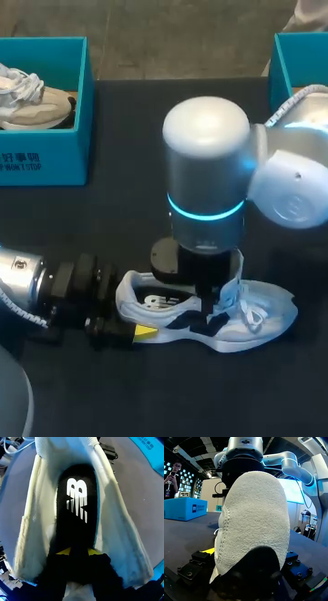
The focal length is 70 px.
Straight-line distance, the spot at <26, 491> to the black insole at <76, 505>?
15cm

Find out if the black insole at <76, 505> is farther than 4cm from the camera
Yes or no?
Yes

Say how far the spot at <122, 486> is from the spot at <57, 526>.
15cm

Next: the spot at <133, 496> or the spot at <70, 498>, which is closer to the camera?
The spot at <70, 498>

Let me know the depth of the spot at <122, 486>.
12cm

